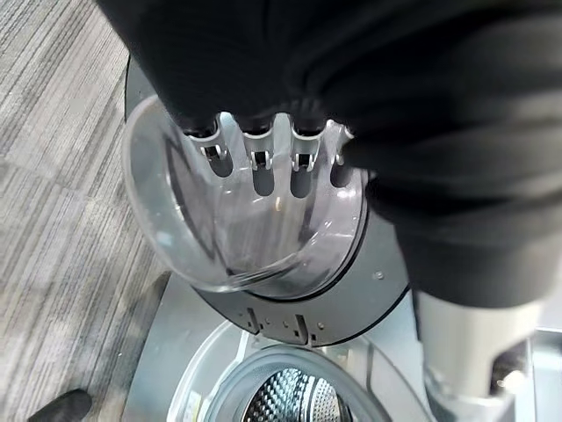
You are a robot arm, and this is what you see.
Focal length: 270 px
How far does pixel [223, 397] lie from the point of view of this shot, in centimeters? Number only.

43.6

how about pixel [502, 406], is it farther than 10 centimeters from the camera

no

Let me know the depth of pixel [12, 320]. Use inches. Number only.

17.6

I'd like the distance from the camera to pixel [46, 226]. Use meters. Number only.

0.490

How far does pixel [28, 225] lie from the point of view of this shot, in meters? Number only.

0.471

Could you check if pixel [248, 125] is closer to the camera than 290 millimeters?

yes

